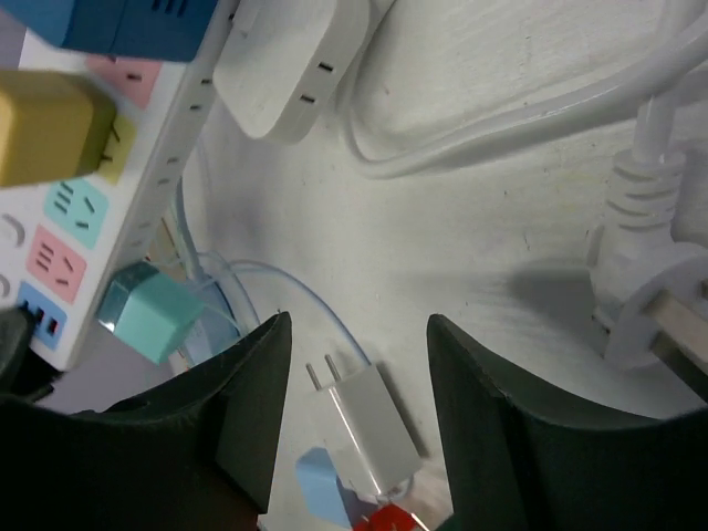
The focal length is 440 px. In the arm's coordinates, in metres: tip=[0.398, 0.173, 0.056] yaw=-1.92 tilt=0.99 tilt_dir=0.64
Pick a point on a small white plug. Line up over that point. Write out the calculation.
Small white plug: at (360, 426)
Spot straight below the gripper: (448, 290)
Error right in the picture ≈ -0.026 m
Error up in the picture ≈ -0.075 m
Picture right, in the arm's axes = (cos(yaw), sin(yaw)) = (cos(-1.92), sin(-1.92)) = (-0.342, -0.940)
Picture up, in the arm's axes = (-sin(yaw), cos(yaw)) = (0.940, -0.342)
Move = error right * picture right + error up * picture up = -0.026 * (-0.342, -0.940) + (-0.075) * (0.940, -0.342) = (-0.062, 0.050) m
New position = tip + move = (0.398, 0.173) + (-0.062, 0.050) = (0.336, 0.223) m
Length of the move = sqrt((-0.062)^2 + 0.050^2) = 0.080 m
Lined up before moving (within 0.02 m)? 0.080 >= 0.02, so no
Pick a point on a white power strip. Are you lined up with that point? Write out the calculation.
White power strip: at (70, 232)
Spot straight below the gripper: (448, 290)
Error right in the picture ≈ -0.152 m
Error up in the picture ≈ 0.008 m
Picture right, in the arm's axes = (cos(yaw), sin(yaw)) = (cos(-1.92), sin(-1.92)) = (-0.342, -0.940)
Picture up, in the arm's axes = (-sin(yaw), cos(yaw)) = (0.940, -0.342)
Move = error right * picture right + error up * picture up = -0.152 * (-0.342, -0.940) + 0.008 * (0.940, -0.342) = (0.060, 0.140) m
New position = tip + move = (0.398, 0.173) + (0.060, 0.140) = (0.458, 0.313) m
Length of the move = sqrt(0.060^2 + 0.140^2) = 0.152 m
Lined up (within 0.02 m)? 0.152 >= 0.02, so no
